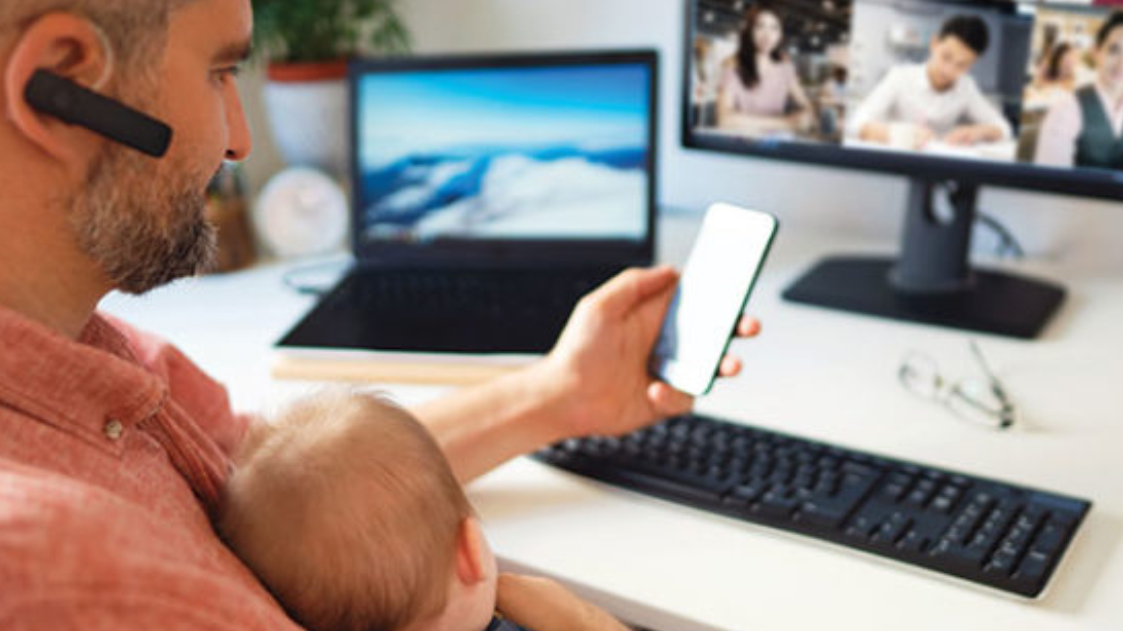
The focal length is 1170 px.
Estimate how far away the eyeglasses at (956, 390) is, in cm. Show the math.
Edges: (899, 360), (1018, 418)
Real span ≈ 13.6 cm
Span in the image = √((1018 - 899)² + (418 - 360)²) = 132 px
Depth = focal length · real span / span in the image = 1170 · 13.6 / 132 = 120.5 cm
